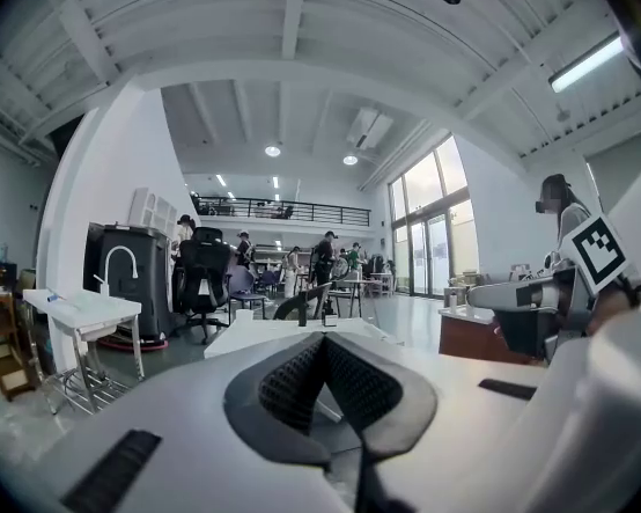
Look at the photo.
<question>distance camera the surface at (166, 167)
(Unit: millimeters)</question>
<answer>2398 mm</answer>
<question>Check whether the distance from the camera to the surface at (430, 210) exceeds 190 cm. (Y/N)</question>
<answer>Y</answer>
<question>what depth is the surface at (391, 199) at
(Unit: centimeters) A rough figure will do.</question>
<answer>634 cm</answer>
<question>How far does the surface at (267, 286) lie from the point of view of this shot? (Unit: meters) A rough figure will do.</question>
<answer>5.61 m</answer>
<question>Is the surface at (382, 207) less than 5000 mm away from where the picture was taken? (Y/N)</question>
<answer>N</answer>
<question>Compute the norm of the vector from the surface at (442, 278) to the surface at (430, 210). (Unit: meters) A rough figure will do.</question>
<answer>1.95 m</answer>
